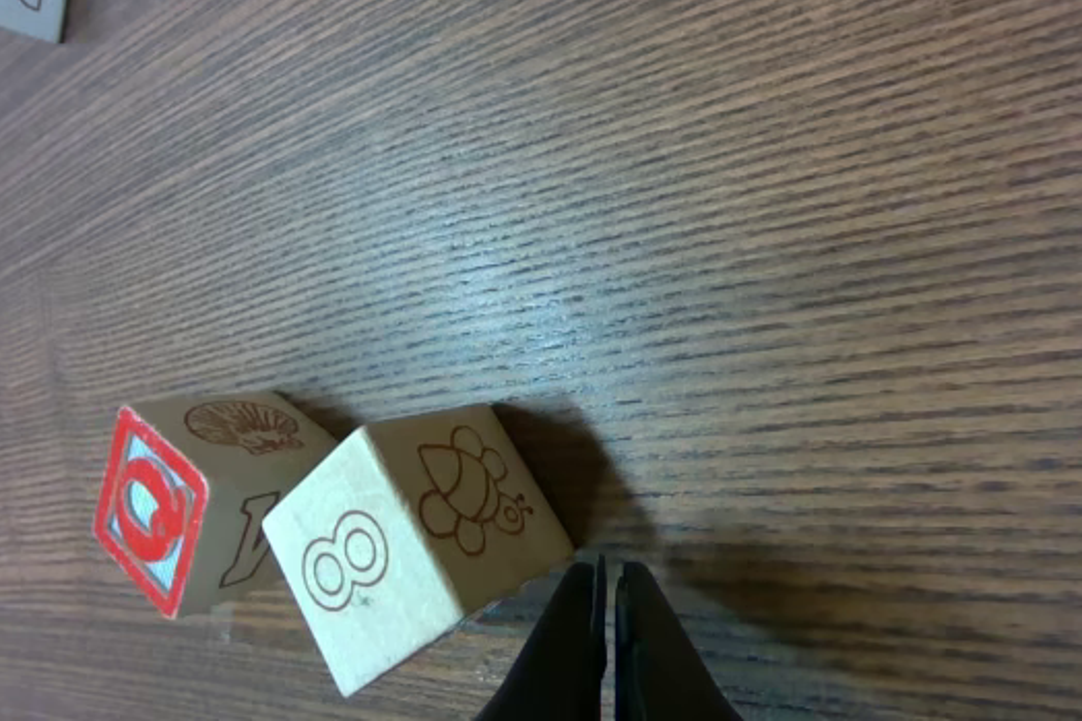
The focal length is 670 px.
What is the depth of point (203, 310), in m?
0.16
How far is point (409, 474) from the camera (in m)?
0.09
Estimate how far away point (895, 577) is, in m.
0.09
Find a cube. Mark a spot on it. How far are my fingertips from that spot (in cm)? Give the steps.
Where the fingertips would meet: pixel (607, 593), depth ≈ 9.5 cm
Cube: pixel (416, 527), depth ≈ 9.0 cm
Ahead = object depth − fingertip depth = 9.0 − 9.5 = -0.5 cm
Right of the fingertips ≈ -2.6 cm
Down from the fingertips ≈ -1.1 cm
Total distance = √(ahead² + right² + down²) = √((-0.5)² + (-2.6)² + (-1.1)²) = 2.9 cm
